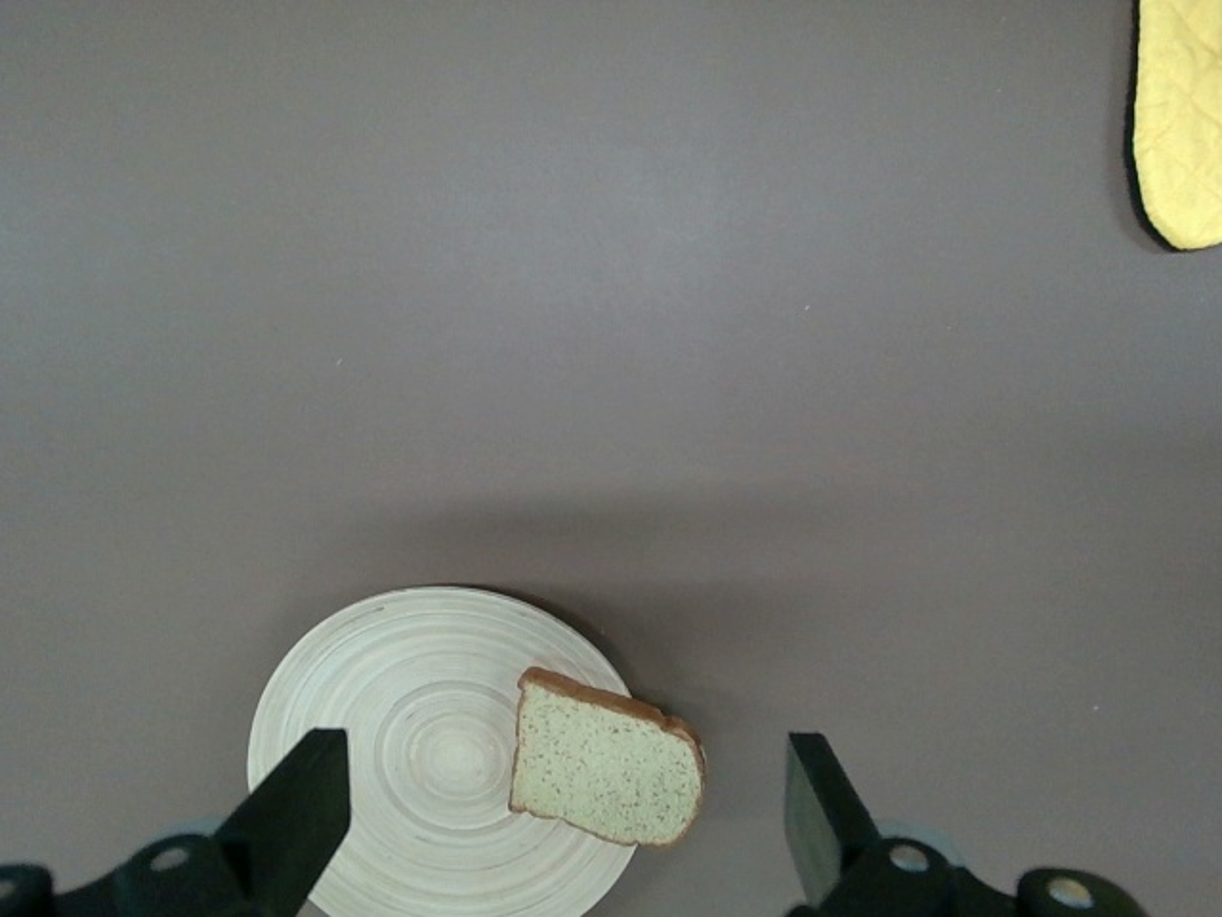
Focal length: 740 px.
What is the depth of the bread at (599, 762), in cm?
53.1
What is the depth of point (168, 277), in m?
0.527
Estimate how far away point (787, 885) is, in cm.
59.9
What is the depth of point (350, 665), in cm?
55.0
